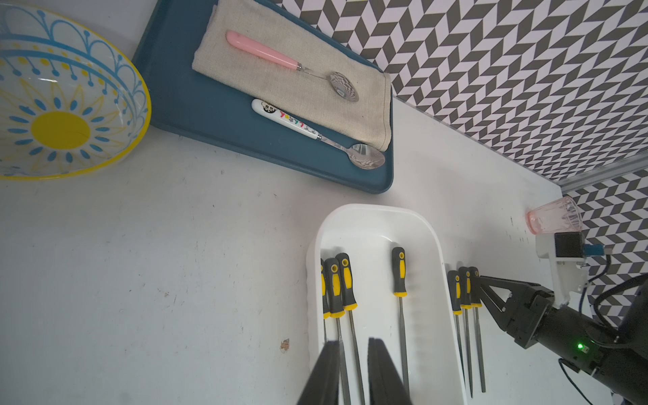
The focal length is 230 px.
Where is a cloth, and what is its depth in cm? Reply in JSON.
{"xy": [304, 95], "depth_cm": 32.5}
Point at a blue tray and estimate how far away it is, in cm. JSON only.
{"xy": [203, 110], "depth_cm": 26.5}
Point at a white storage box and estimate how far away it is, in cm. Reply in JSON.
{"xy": [361, 230], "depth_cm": 31.8}
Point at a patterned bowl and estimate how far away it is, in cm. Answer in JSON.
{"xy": [75, 100], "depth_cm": 21.0}
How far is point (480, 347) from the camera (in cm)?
37.4
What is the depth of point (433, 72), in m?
0.411
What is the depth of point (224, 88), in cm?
28.5
